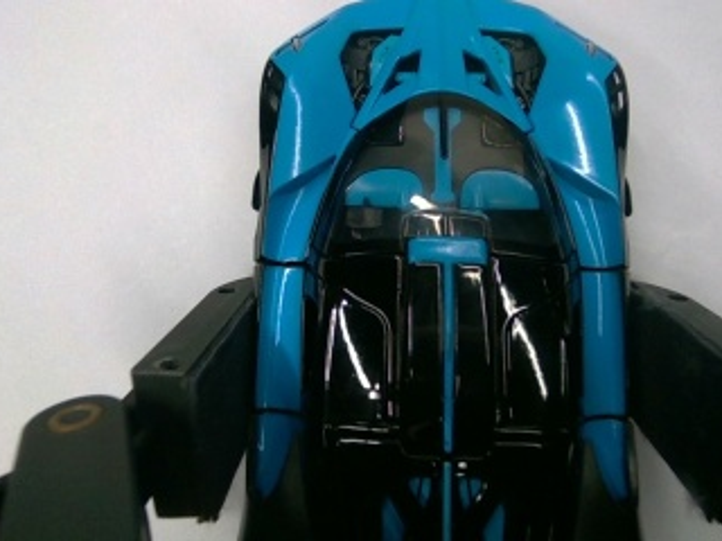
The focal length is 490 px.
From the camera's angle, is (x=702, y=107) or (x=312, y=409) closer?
(x=312, y=409)

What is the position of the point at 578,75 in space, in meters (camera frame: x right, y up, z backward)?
(0.035, 0.031, -0.076)

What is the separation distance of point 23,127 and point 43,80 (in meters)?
0.013

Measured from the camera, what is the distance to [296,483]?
2.74 inches

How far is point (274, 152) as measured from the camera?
7.7cm

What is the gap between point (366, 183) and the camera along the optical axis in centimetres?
7.6

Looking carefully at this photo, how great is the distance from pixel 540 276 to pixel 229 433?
52 mm

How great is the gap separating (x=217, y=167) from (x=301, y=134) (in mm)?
45

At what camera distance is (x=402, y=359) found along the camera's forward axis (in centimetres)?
6.9

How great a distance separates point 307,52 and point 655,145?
8.1cm

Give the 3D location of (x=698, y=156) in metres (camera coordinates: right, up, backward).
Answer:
(0.077, 0.026, -0.107)

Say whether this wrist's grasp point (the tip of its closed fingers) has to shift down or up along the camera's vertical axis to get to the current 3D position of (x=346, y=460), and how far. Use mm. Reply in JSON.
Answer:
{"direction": "down", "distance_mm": 21}

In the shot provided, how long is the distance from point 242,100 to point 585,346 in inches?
3.64

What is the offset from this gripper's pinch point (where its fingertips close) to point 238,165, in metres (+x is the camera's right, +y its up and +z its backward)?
(-0.045, 0.031, -0.003)

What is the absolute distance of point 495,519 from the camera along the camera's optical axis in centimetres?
6.9

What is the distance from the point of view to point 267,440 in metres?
0.073

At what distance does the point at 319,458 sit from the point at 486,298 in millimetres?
33

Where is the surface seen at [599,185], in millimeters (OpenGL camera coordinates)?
(36, 13, -72)

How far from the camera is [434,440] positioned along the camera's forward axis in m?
0.067

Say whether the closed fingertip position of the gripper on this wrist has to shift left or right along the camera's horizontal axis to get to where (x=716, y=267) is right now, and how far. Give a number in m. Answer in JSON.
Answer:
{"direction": "right", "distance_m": 0.062}

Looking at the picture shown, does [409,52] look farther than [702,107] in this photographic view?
No

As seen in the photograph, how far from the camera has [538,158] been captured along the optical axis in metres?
0.075

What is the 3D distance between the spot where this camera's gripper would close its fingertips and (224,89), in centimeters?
7.0

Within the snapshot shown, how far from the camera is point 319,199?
76mm

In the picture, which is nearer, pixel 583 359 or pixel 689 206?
pixel 583 359
